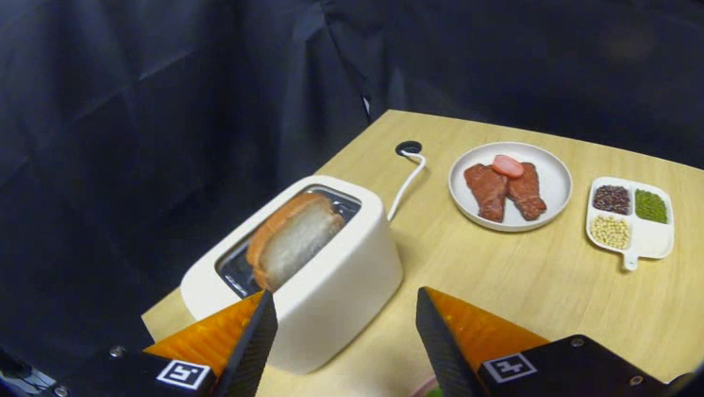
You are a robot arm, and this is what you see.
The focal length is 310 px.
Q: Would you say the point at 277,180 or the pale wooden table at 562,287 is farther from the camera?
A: the point at 277,180
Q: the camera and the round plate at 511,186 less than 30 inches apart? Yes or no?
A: yes
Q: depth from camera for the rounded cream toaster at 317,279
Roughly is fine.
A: 9 inches
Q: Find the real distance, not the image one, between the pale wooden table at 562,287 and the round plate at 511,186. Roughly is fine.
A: 8 inches
